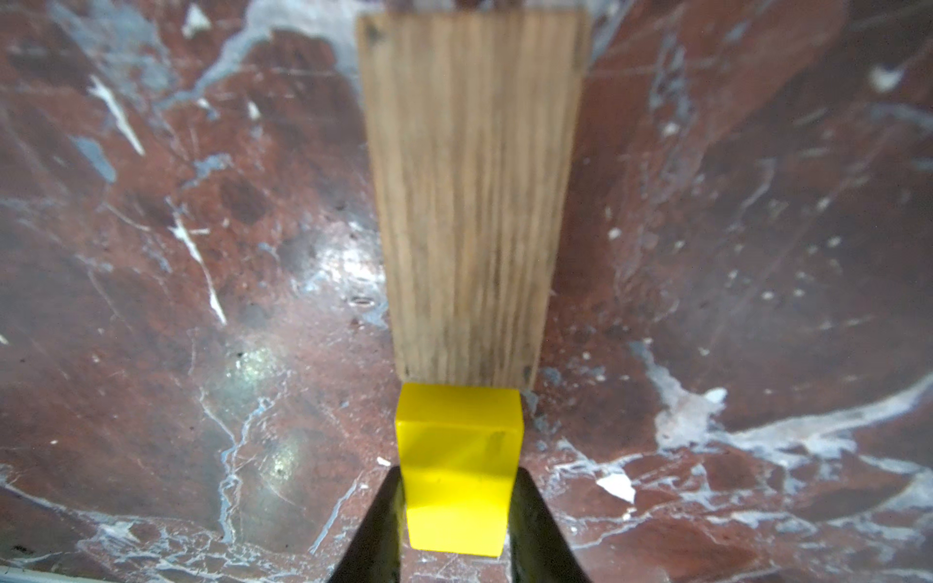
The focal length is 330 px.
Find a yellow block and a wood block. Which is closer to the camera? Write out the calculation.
Yellow block: at (458, 426), depth ~ 7.7 cm
Wood block: at (471, 79), depth ~ 4.3 cm
Depths: 4.3 < 7.7
Answer: wood block
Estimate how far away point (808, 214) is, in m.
0.062
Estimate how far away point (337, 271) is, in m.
0.076
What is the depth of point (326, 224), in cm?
7.1
